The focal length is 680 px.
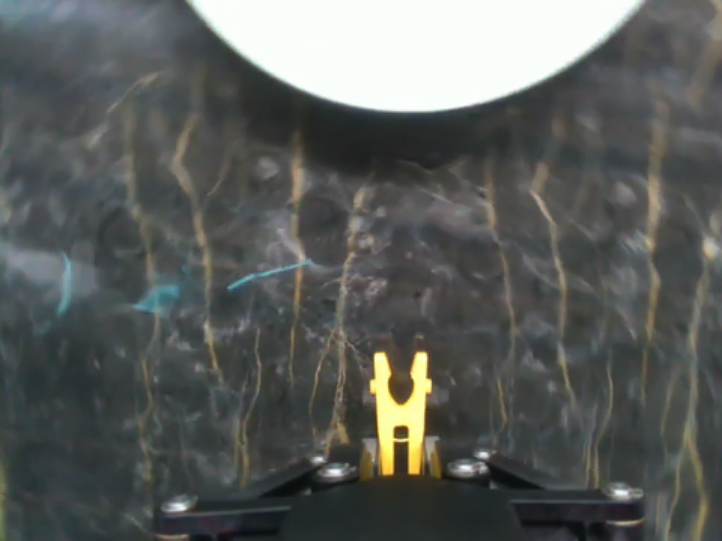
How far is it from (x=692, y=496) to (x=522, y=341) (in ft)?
0.325

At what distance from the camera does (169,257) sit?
290 mm

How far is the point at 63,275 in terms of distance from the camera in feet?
0.964

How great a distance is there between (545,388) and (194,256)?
15.8cm

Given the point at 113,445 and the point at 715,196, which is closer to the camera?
the point at 715,196

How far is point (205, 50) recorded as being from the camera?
0.284 metres

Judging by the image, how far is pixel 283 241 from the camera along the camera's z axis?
287 millimetres

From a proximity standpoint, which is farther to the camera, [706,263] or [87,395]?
[87,395]

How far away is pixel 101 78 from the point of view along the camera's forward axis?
0.943 feet

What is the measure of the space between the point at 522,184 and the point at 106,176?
0.172m

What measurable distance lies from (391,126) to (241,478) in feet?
0.530

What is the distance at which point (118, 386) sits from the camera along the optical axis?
0.296 meters

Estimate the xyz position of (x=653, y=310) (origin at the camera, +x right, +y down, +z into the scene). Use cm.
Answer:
(12.3, 1.7, 27.9)

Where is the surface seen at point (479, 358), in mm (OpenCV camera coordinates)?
(50, 37, 285)

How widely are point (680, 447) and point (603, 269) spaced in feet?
0.271

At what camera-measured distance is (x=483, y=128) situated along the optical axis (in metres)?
0.279

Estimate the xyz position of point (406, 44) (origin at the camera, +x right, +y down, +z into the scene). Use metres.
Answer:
(0.019, -0.092, 0.274)

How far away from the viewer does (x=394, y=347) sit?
28.7 cm

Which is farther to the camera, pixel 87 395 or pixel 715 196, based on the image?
pixel 87 395

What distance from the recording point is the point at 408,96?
25.4 cm

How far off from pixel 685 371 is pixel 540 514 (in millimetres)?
177
